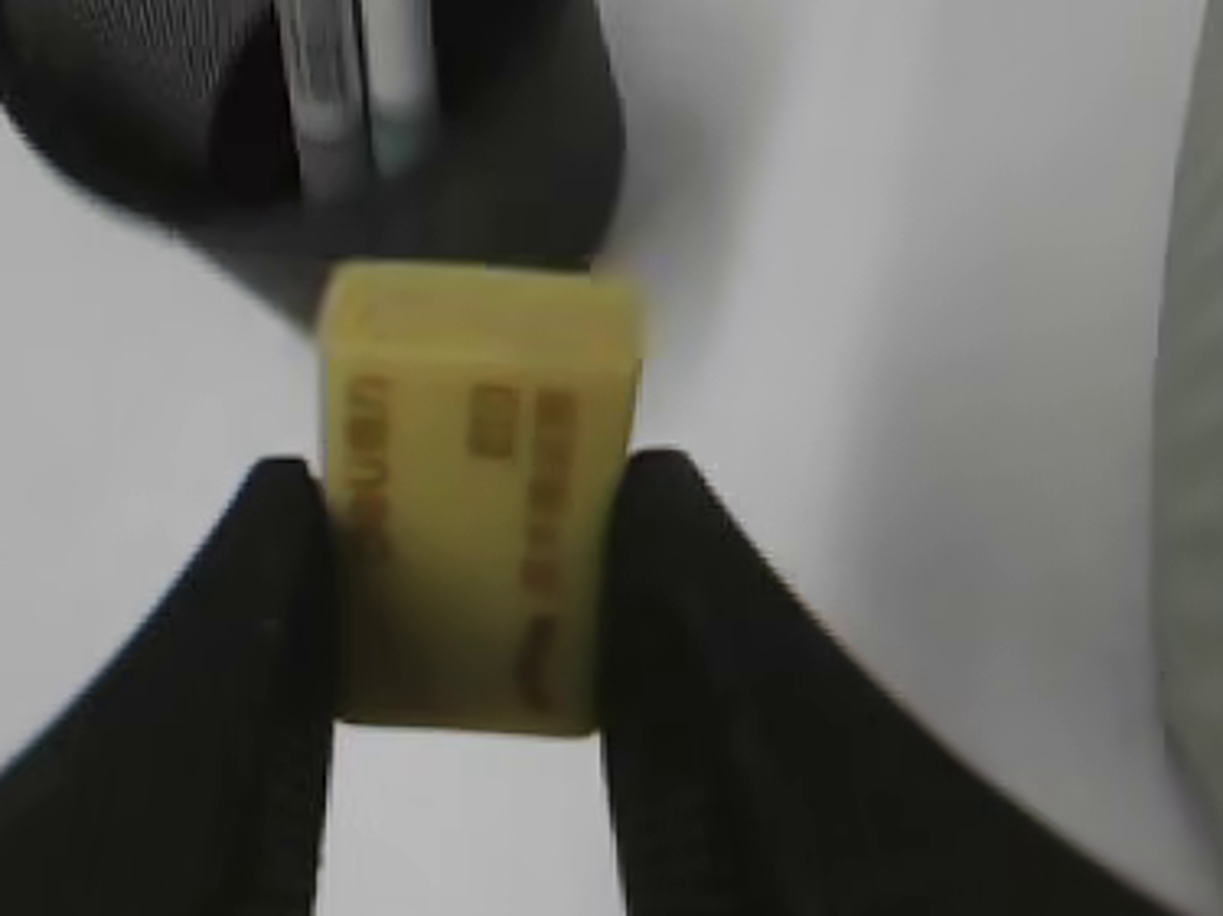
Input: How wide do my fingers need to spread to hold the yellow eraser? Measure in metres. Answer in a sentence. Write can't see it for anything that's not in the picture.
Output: I'd say 0.02 meters.
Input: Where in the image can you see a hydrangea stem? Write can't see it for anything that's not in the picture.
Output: can't see it
